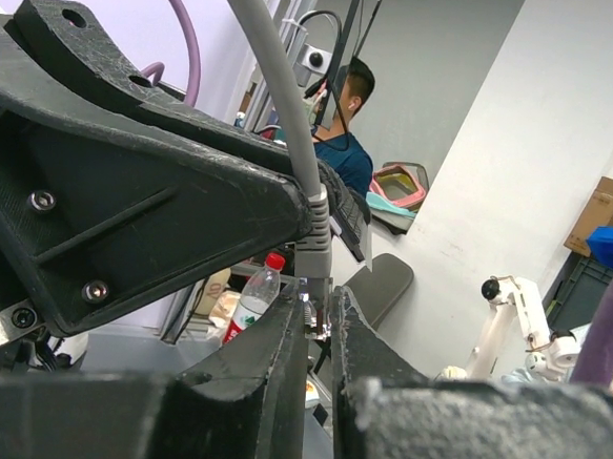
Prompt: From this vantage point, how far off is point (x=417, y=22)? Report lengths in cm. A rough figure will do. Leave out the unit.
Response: 304

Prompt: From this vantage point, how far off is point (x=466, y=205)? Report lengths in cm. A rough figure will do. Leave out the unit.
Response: 245

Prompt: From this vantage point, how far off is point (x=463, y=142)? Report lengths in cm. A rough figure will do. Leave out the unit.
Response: 255

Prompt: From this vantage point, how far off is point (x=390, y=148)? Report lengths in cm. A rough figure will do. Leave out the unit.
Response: 302

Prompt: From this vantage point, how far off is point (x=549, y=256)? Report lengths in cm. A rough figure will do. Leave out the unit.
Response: 203

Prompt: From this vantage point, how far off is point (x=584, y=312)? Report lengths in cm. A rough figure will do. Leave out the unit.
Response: 185

